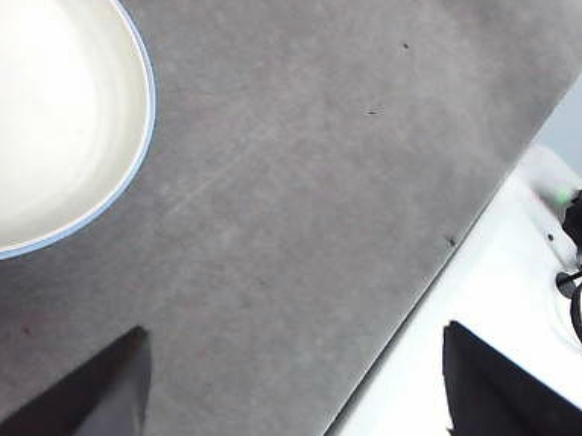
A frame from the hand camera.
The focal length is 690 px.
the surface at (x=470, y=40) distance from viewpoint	22.6 inches
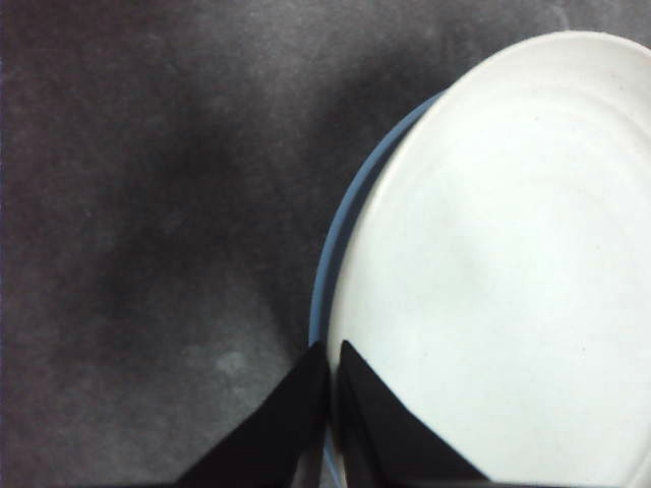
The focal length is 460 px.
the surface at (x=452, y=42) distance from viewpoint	7.8 inches
